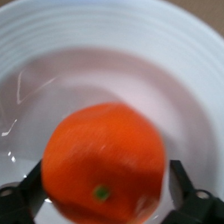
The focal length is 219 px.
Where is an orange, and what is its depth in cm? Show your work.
Position in the image: (103, 159)
Edges: (42, 163), (165, 163)
Size in pixels = 165 - 42 = 123 px
True size ≈ 6.6 cm
Distance = focal length · true size / size in pixels = 219 · 6.6 / 123 = 11.8 cm
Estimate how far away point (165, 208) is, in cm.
16.1
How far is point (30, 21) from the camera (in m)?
0.127
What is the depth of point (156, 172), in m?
0.113
